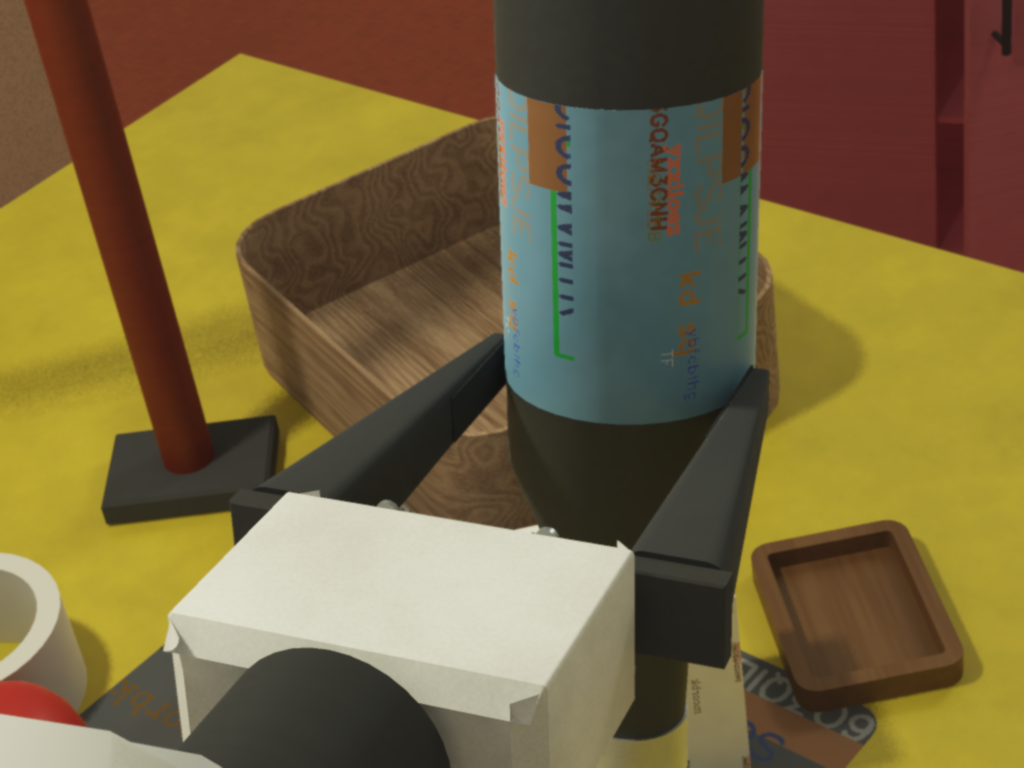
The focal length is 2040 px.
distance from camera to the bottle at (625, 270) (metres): 0.449
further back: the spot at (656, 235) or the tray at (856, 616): tray at (856, 616)
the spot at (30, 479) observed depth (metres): 1.069
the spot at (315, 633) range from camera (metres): 0.360
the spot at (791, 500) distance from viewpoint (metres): 0.977
